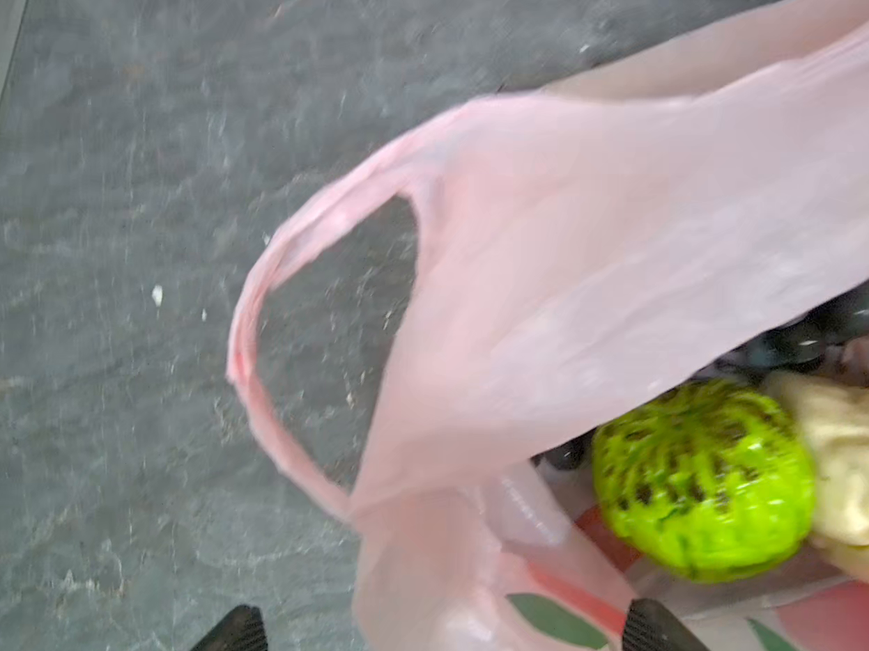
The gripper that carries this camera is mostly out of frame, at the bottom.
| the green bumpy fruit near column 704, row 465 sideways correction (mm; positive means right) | 83 |
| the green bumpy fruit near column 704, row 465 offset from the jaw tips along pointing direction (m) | 0.058 |
